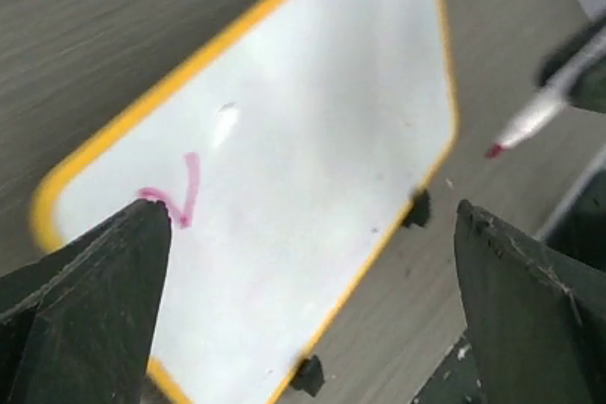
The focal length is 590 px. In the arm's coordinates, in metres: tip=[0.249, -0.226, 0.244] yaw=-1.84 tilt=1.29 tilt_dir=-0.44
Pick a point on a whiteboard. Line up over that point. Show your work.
Whiteboard: at (285, 146)
Going straight down, the gripper lands at: (105, 299)
Gap right in the image ≈ 0.058 m
Gap up in the image ≈ 0.071 m
Image right, in the arm's axes = (cos(yaw), sin(yaw)) = (cos(-1.84), sin(-1.84)) = (-0.266, -0.964)
Image up, in the arm's axes = (-sin(yaw), cos(yaw)) = (0.964, -0.266)
Move = gap right × image right + gap up × image up = 0.058 × (-0.266, -0.964) + 0.071 × (0.964, -0.266) = (0.053, -0.075) m
Goal = tip + move = (0.249, -0.226) + (0.053, -0.075) = (0.302, -0.301) m
Distance to move = √(0.053² + (-0.075)²) = 0.092 m
Lined up to begin with (within 0.02 m)? 0.092 ≥ 0.02, so no
